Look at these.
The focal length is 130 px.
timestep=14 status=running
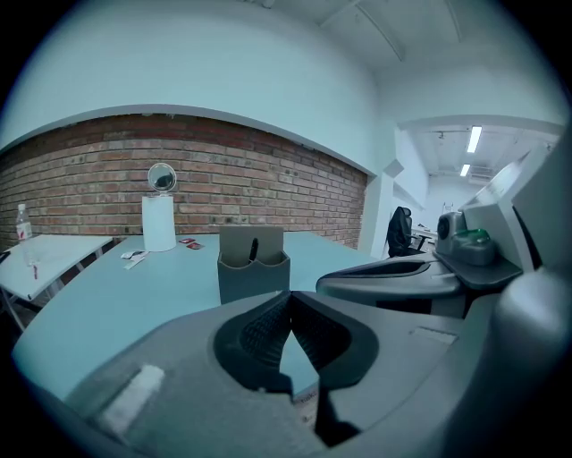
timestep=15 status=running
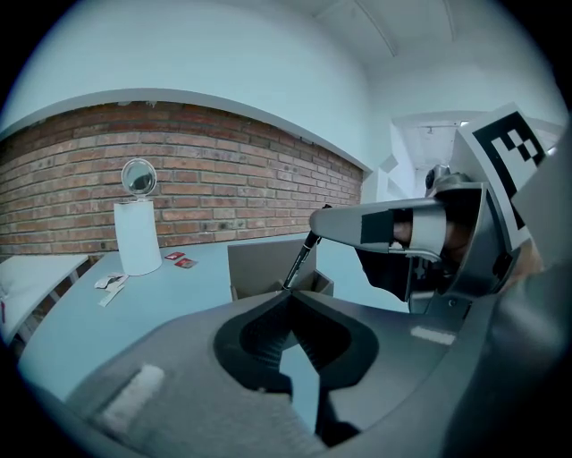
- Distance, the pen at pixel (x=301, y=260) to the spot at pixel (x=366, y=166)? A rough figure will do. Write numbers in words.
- one hundred forty-three centimetres
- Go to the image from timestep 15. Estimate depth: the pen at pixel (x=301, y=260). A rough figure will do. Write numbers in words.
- fourteen centimetres
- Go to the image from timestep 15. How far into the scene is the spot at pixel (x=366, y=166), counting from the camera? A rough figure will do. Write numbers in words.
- one hundred fifteen centimetres
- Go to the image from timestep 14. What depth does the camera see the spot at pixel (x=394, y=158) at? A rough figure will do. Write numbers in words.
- one hundred eleven centimetres
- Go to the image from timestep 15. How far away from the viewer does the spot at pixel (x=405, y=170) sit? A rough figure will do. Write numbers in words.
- two hundred forty-seven centimetres
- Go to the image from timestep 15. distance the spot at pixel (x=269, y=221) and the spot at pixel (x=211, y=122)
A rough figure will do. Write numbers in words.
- fifty-nine centimetres
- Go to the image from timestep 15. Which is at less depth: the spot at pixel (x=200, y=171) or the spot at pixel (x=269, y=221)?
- the spot at pixel (x=200, y=171)
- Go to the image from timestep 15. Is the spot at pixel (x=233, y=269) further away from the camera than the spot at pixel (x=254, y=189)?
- no
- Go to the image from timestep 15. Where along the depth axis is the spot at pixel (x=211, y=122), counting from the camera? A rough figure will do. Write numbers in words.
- forty-eight centimetres
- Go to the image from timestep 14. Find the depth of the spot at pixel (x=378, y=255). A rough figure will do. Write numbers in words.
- one hundred fifty-three centimetres
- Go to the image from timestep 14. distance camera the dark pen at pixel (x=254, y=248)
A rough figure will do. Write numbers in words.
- twenty-six centimetres
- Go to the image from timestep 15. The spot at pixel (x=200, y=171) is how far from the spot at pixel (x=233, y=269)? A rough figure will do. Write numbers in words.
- fifty-six centimetres
